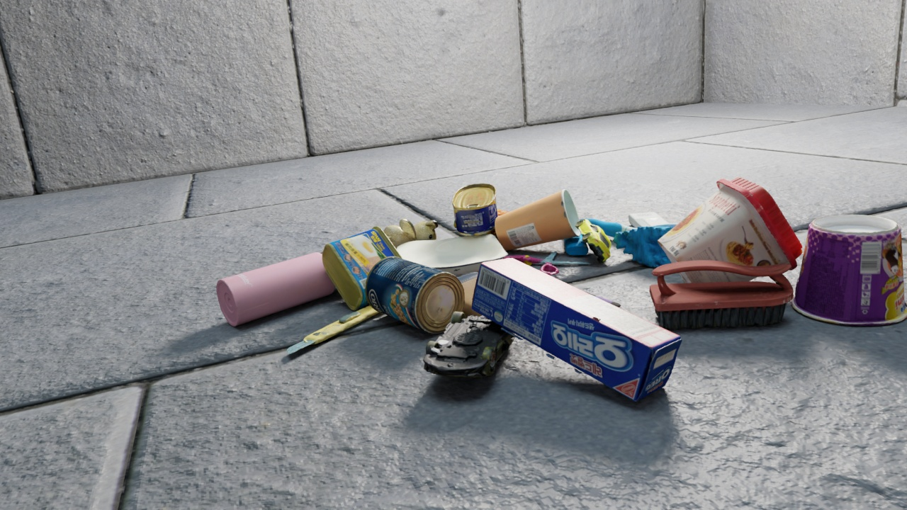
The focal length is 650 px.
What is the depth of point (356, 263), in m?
0.863
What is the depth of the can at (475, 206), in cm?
110.7
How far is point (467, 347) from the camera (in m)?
0.645
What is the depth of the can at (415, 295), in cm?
79.4
